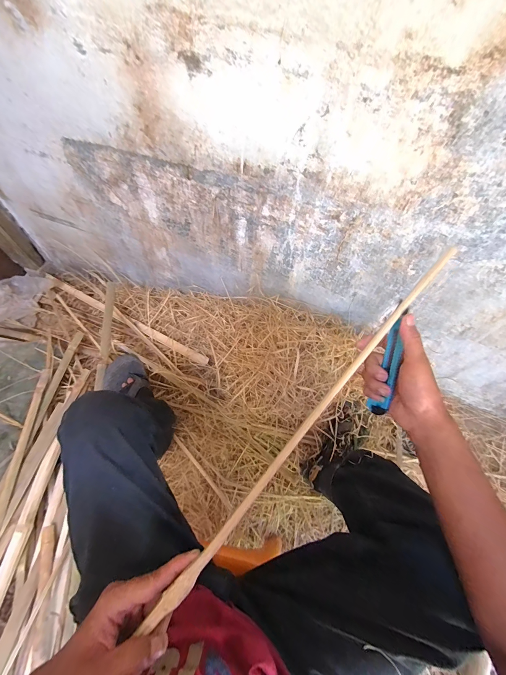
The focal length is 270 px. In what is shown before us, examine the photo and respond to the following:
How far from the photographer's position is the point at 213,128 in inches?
18.61

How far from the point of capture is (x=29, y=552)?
63.7 centimetres

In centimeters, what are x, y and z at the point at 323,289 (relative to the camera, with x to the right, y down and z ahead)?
(18.7, -12.9, 72.4)

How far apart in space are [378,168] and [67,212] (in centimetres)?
84.3

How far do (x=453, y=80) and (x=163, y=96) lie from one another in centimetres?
42.7

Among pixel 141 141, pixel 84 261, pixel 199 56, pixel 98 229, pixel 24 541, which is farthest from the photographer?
pixel 84 261

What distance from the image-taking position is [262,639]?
36.8 cm

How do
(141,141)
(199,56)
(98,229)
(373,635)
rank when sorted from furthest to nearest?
1. (98,229)
2. (141,141)
3. (199,56)
4. (373,635)

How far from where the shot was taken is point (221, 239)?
0.691m

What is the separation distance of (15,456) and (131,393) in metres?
0.321

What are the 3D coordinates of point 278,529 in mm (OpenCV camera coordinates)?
(66, 509, 722)

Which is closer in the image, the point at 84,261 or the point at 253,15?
the point at 253,15

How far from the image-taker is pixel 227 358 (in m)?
0.828

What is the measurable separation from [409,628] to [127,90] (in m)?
0.882

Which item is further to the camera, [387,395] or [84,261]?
[84,261]

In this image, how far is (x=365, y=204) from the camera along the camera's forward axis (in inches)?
19.59

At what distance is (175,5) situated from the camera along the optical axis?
359 millimetres

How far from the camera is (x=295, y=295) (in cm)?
77.4

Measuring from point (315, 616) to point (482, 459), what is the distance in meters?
0.783

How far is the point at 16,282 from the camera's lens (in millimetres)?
1045

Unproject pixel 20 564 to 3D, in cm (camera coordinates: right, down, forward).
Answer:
(-53.7, 52.4, 62.7)

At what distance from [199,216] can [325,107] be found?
13.84 inches

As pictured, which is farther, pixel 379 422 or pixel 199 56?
pixel 379 422
